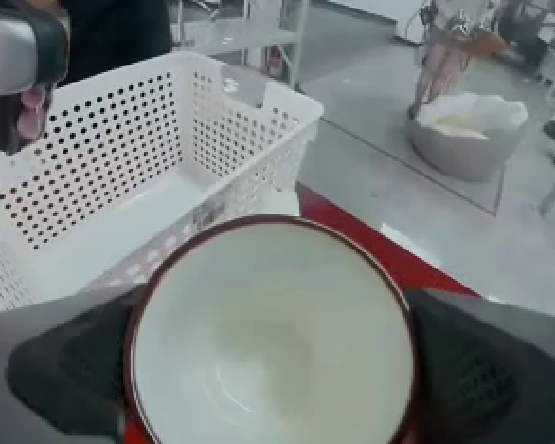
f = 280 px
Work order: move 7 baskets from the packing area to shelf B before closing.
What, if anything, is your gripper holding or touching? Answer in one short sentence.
The gripper is holding a round white dish with a dark reddish rim.
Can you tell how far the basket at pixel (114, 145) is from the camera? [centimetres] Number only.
35.1
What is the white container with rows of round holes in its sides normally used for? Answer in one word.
Storage
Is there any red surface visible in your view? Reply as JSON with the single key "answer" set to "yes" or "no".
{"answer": "yes"}
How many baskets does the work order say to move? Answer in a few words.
7 baskets
